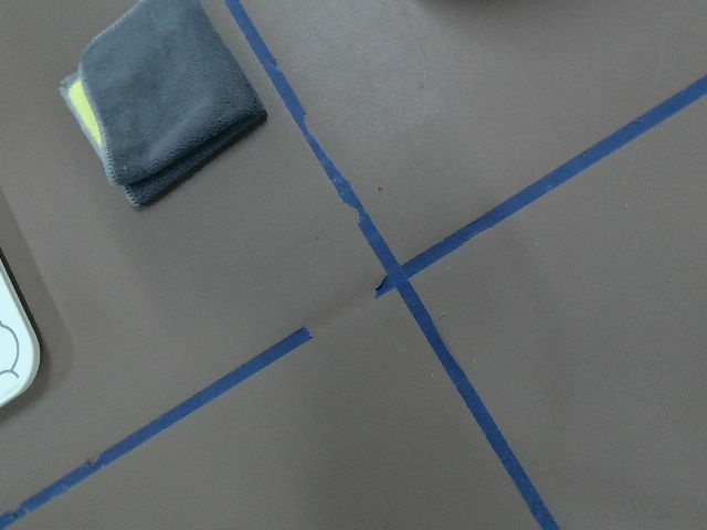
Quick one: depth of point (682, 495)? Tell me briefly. Roughly 30.0 cm from the viewpoint.
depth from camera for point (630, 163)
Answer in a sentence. It's roughly 31.8 cm from the lens.
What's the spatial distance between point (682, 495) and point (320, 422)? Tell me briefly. Looks like 22.3 cm.
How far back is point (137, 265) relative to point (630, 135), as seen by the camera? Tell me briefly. Just about 6.2 cm.
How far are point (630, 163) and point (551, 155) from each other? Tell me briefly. Approximately 4.7 cm.
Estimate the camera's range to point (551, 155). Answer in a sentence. I'd estimate 32.7 cm.
